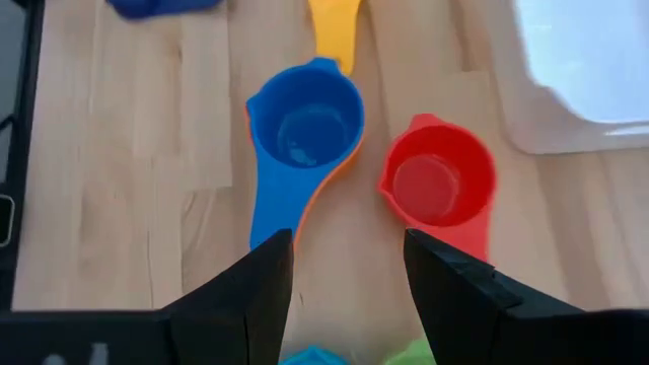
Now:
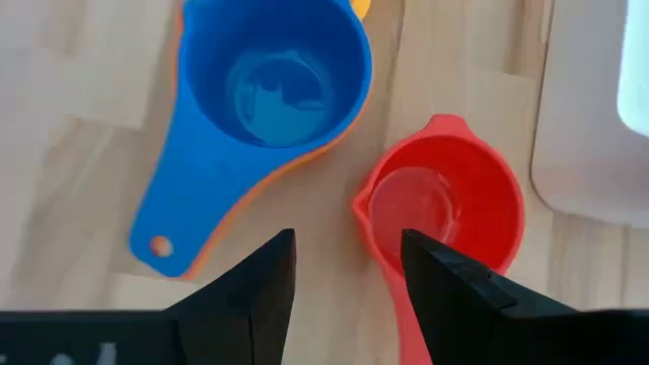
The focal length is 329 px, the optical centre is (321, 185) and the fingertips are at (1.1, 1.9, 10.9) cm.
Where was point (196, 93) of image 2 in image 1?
[268, 149]
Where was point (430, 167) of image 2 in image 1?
[424, 151]
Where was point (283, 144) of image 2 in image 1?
[323, 162]
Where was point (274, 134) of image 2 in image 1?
[317, 158]
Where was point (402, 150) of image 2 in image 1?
[398, 145]
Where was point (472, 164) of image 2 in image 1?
[449, 141]
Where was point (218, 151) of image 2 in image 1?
[289, 177]
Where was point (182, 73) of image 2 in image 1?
[256, 142]
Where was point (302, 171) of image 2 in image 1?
[342, 174]
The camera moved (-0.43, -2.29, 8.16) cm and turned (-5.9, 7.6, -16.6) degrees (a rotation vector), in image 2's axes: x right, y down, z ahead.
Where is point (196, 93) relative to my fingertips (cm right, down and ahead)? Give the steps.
Same point in image 1: (268, 149)
Lens distortion: small
With the camera's turn undone = (268, 149) rotated by (5.9, -7.6, 16.6) degrees = (239, 92)
Disparity in x = 239 - 196 = 43 px
Pixels from centre = 239 - 321 = -82 px
Depth = (focal length × move right - pixels from centre × move ahead) / disparity = (329 × (-0.43) - (-82) × 8.16) / 43 = (-141.47 - (-669.12)) / 43 = 527.65 / 43 = 12.3 cm
Right of the camera = (x - centre x) × depth / focal length = (196 - 321) × 12.3 / 329 = -4.7 cm
Down from the camera = (y - centre y) × depth / focal length = (93 - 185) × 12.3 / 329 = -3.4 cm
From the fingertips = (right, down, depth) - fingertips = (-4.7, -3.4, 12.3) - (1.1, 1.9, 10.9) = (-5.8, -5.3, 1.4) cm
Between the fingers? no
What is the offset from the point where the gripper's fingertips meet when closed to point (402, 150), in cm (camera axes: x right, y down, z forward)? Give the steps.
Same point in image 1: (398, 145)
Lens distortion: small
With the camera's turn undone = (398, 145) rotated by (5.9, -7.6, 16.6) degrees = (367, 129)
Disparity in x = 367 - 402 = -35 px
Pixels from centre = 367 - 321 = 46 px
Depth = (focal length × move right - pixels from centre × move ahead) / disparity = (329 × (-0.43) - 46 × 8.16) / (-35) = (-141.47 - 375.36) / (-35) = -516.83 / (-35) = 14.8 cm
Right of the camera = (x - centre x) × depth / focal length = (402 - 321) × 14.8 / 329 = 3.6 cm
Down from the camera = (y - centre y) × depth / focal length = (150 - 185) × 14.8 / 329 = -1.6 cm
From the fingertips = (right, down, depth) - fingertips = (3.6, -1.6, 14.8) - (1.1, 1.9, 10.9) = (2.5, -3.5, 3.9) cm
Between the fingers? no
